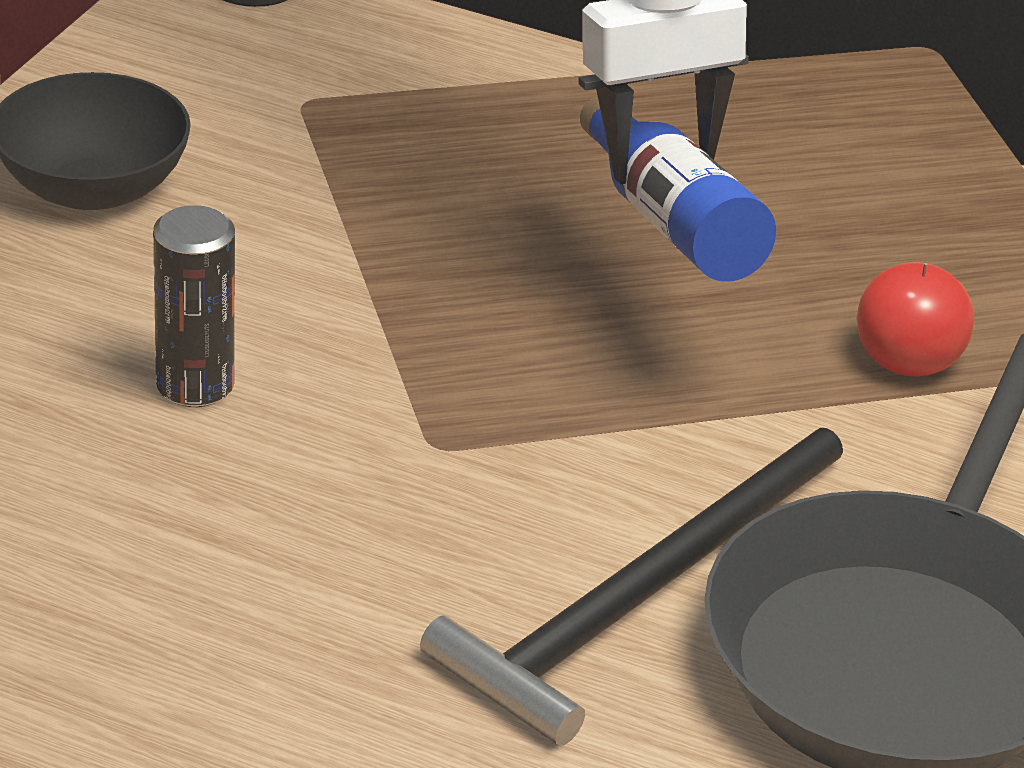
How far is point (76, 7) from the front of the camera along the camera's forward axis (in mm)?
3600

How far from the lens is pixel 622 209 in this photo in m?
2.09

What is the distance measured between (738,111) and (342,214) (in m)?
0.35

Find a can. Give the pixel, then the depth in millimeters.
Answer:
(194, 305), 1814 millimeters

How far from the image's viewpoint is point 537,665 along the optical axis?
5.463ft

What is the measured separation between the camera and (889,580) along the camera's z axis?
5.807 ft

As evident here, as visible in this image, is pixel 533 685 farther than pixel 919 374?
No

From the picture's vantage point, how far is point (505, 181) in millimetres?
2113

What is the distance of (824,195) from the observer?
6.973ft

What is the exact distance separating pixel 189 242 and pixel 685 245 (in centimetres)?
32.3

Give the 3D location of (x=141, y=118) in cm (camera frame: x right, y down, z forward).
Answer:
(-28.1, -20.1, 210.0)

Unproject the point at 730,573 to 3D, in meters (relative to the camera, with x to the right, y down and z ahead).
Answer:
(0.136, 0.118, 1.721)

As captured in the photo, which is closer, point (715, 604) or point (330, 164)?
point (715, 604)

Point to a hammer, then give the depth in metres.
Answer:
[615, 597], 1.711 metres

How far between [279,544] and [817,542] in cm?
34.3

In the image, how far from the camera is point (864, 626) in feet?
5.69

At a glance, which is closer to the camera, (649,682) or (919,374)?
(649,682)

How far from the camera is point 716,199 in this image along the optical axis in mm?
1803

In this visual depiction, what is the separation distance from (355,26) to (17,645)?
30.44 inches
